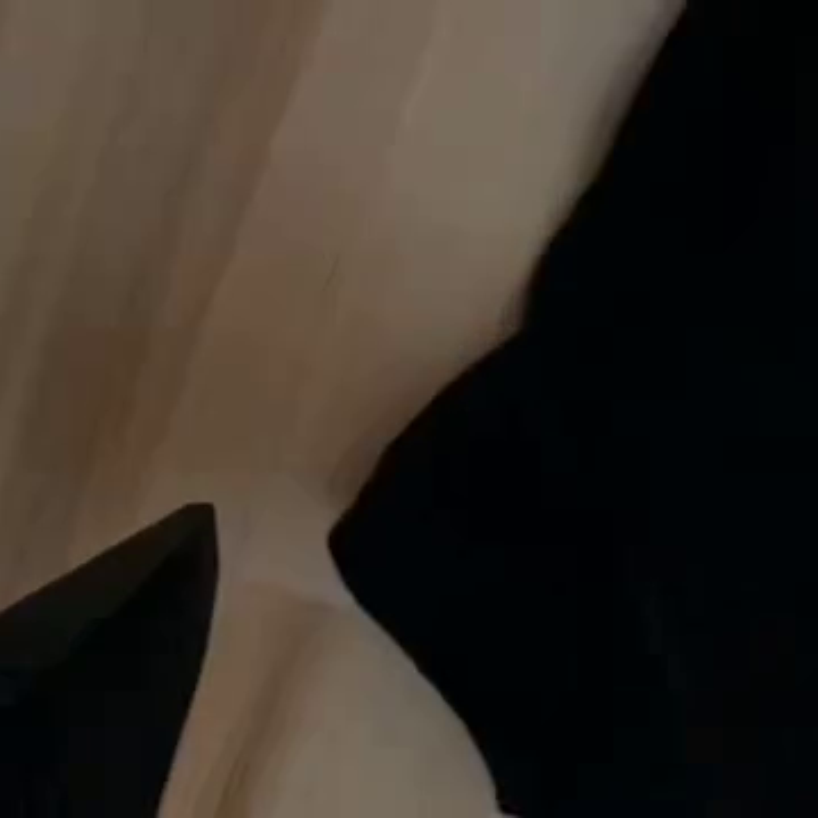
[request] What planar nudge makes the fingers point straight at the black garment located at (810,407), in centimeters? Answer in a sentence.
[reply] Correction is 7.1 cm to the right and 1.1 cm up.
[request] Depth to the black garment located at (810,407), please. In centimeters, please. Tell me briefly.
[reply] Maybe 13.3 cm.
